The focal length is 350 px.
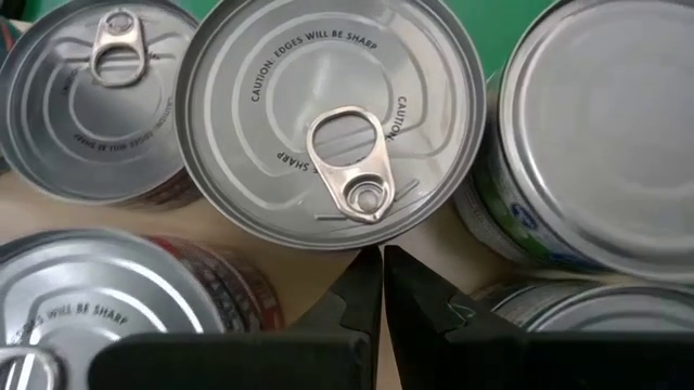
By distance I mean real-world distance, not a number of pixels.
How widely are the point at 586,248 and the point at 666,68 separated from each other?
0.051 metres

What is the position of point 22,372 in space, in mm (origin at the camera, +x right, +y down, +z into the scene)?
(-72, 38, 77)

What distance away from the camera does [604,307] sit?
0.079 m

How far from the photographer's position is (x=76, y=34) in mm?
125

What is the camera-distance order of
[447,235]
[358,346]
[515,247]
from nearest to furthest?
[358,346] → [515,247] → [447,235]

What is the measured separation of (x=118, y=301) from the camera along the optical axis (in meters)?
0.085

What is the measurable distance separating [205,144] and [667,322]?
118 millimetres

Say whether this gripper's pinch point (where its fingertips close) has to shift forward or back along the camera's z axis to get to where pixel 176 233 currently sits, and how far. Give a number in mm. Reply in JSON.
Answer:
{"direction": "forward", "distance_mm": 39}

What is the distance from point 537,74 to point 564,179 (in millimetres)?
28

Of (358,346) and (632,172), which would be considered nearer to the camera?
(358,346)

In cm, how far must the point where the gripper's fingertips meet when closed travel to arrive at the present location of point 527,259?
5.0

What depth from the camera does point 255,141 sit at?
0.304 ft

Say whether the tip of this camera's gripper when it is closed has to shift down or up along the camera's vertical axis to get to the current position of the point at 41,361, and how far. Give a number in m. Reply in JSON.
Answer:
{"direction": "down", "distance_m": 0.017}

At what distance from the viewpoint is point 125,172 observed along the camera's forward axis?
115mm

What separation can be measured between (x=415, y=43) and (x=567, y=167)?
0.049m

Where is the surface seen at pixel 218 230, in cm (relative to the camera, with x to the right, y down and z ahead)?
(-5.6, 1.4, 14.9)

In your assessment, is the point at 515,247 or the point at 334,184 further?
the point at 515,247

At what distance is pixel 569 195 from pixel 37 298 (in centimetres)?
13.0

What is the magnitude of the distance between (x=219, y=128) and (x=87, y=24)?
8.3 cm

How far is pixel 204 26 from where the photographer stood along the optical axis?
3.64 inches

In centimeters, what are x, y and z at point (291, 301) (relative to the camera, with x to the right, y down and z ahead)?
(-2.4, 4.3, 14.5)

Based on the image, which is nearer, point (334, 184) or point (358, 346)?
point (358, 346)

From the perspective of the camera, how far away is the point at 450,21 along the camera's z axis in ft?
0.293

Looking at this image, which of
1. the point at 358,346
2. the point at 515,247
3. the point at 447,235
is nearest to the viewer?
the point at 358,346

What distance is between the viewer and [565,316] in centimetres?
8.0

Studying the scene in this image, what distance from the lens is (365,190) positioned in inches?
3.47

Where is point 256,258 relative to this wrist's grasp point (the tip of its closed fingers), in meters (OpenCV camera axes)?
(-0.049, 0.006, 0.038)
